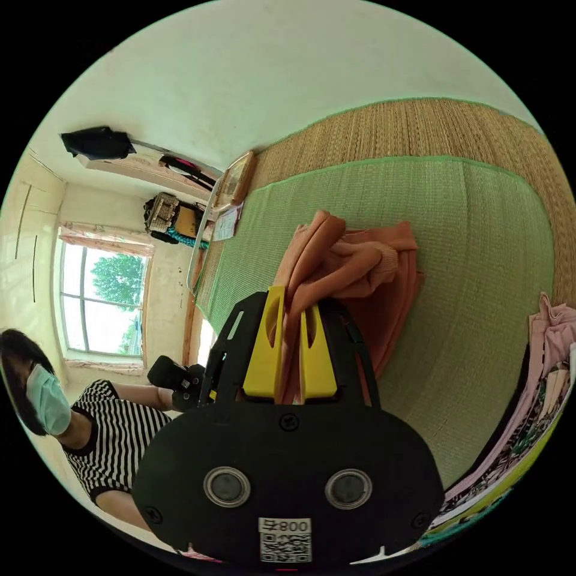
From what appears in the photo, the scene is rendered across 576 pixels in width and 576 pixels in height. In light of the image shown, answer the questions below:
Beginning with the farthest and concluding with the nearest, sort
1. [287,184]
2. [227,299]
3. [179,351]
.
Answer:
[179,351], [227,299], [287,184]

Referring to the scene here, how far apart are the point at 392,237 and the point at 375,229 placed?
0.038 meters

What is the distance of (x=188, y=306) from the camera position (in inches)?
118.12

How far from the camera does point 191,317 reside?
305.9 centimetres

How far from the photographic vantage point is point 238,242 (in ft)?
2.422

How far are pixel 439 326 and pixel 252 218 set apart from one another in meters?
0.721

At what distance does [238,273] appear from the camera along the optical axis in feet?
2.274

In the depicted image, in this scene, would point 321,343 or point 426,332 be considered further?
point 426,332

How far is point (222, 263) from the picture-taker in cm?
83.7

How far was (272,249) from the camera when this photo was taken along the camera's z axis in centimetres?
54.3

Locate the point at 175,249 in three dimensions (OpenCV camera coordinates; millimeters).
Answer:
(-2054, -742, 2549)

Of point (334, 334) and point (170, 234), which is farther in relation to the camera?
point (170, 234)

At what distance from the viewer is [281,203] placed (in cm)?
54.0

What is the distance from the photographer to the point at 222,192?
90.6cm

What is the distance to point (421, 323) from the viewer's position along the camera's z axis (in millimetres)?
224

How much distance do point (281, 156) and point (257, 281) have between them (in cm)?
54.7

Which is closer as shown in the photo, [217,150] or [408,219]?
[408,219]

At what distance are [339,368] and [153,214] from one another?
8.607 ft

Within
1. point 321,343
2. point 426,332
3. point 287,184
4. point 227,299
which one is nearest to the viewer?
point 321,343

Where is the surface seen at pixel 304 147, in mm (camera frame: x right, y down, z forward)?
(53, -533, 490)

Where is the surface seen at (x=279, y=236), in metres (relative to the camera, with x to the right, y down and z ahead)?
(-0.033, -0.175, 0.522)

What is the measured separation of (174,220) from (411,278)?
2.650 m

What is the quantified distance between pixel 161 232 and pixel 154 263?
2.282 ft
